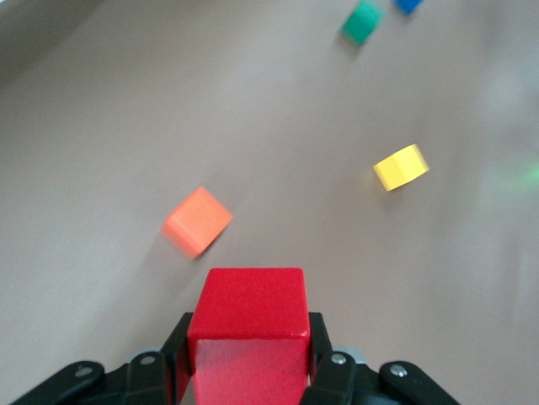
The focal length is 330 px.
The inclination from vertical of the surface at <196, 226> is 89°.
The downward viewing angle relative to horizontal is 59°.
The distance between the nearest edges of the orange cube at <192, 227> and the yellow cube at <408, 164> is 29 cm.
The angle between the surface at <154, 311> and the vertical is 90°.
